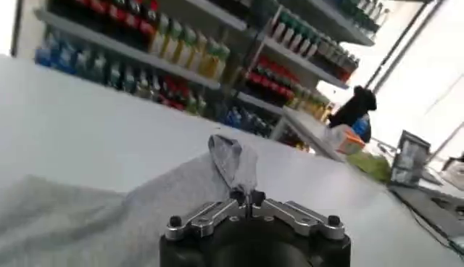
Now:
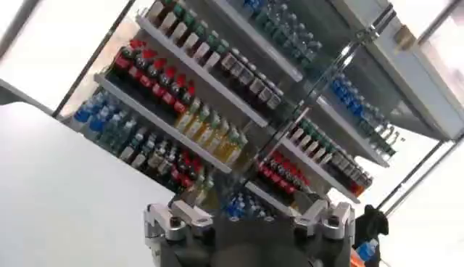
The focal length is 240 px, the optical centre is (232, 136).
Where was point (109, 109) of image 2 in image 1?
[69, 52]
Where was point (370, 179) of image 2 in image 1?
[357, 62]
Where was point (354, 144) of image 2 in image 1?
[338, 28]
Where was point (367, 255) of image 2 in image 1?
[361, 129]
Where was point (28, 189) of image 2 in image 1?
[30, 131]
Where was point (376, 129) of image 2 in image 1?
[359, 6]
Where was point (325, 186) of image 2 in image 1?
[314, 78]
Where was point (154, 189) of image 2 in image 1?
[155, 111]
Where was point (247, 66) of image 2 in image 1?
out of view
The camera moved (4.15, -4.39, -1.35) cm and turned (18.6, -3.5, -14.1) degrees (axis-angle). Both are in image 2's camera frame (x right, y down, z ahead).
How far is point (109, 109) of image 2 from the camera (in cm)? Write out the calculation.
Match in image 1: (69, 52)
Lens distortion: small
Without the rotation = (69, 52) rotated by (-18.6, 3.5, 14.1) degrees = (114, 103)
Shift in y = 103 - 109 = -6 px, too small to triangulate
Estimated depth ≈ 132.6 cm
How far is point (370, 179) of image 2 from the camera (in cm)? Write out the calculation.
Match in image 1: (357, 62)
Lens distortion: small
Without the rotation = (357, 62) rotated by (-18.6, 3.5, 14.1) degrees = (378, 175)
Shift in x = 378 - 370 = 8 px, too small to triangulate
Estimated depth ≈ 171.5 cm
